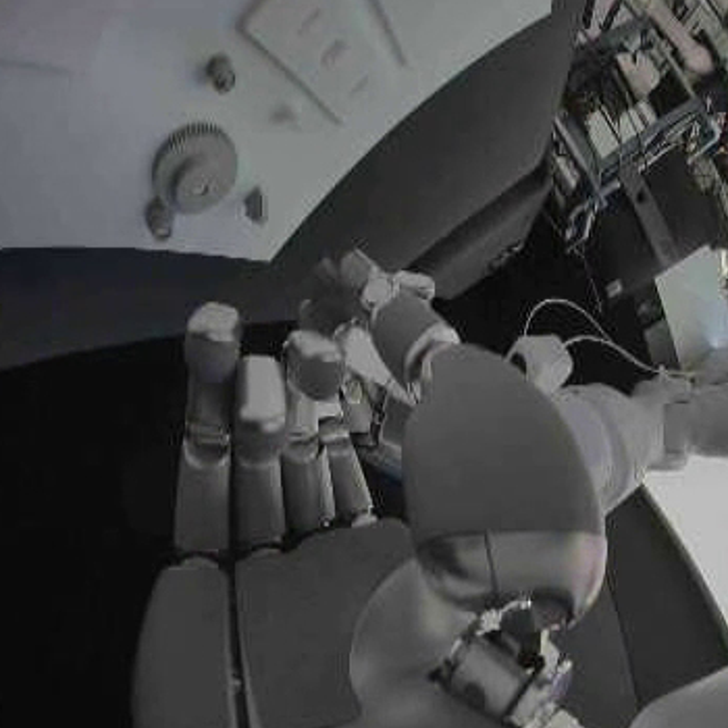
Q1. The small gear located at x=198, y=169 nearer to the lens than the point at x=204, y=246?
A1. yes

